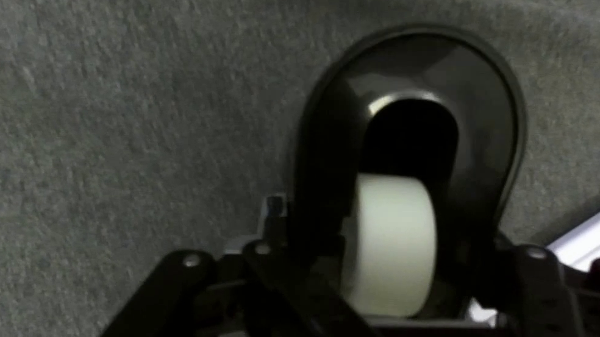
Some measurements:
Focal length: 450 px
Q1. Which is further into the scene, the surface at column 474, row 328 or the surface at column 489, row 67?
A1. The surface at column 489, row 67.

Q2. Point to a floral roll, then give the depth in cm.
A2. I don't see the floral roll anywhere in the frame.

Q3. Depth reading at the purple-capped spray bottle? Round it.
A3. I can't answer that: there isn't a purple-capped spray bottle in the photo.

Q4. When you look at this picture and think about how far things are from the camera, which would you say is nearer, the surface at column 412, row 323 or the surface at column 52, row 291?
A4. The surface at column 412, row 323.

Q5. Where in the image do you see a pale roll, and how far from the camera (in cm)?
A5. column 394, row 247, 13 cm

